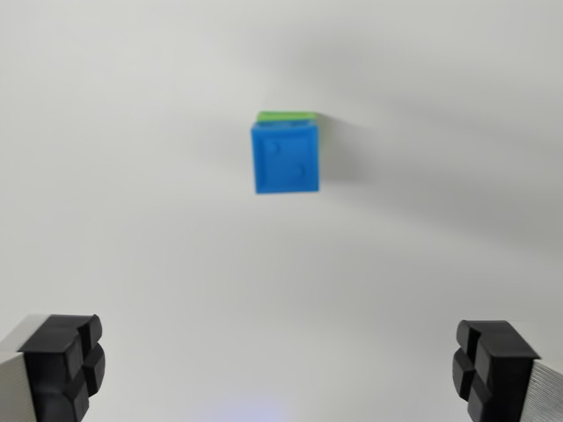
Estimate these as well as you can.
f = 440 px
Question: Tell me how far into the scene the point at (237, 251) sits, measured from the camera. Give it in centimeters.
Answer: 50.3 centimeters

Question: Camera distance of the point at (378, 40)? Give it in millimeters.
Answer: 439 millimeters

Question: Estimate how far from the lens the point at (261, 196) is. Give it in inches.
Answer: 19.1 inches

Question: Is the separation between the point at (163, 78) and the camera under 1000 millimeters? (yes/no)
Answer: yes

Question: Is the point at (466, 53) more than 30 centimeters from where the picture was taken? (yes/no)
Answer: yes

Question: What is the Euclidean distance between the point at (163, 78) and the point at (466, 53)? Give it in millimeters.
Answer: 302 millimeters

